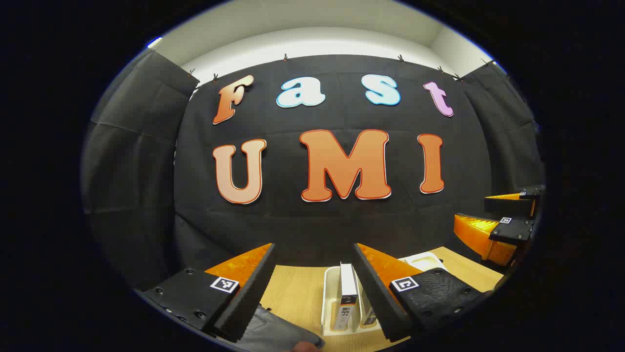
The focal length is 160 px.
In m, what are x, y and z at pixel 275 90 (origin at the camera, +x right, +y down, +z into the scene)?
(-0.187, -0.525, 0.683)

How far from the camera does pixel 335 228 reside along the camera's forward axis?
64.8 cm

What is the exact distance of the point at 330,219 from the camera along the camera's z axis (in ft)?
2.134

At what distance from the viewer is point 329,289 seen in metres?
0.372

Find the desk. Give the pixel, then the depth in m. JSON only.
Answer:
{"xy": [293, 294], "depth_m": 0.431}

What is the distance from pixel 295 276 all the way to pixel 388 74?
1.247 metres

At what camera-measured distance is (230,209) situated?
2.310 ft

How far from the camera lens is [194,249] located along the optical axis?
2.305 ft

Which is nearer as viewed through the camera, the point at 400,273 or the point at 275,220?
the point at 400,273

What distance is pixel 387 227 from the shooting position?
0.607 meters

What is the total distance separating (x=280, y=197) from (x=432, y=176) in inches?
26.55

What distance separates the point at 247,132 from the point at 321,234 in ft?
2.093

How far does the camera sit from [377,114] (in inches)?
24.46

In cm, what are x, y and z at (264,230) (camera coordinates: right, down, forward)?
(-21.7, 26.9, 67.2)

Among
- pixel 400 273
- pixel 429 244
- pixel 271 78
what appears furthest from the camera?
pixel 271 78

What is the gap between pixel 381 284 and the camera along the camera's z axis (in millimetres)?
69

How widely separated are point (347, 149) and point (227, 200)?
0.641 m
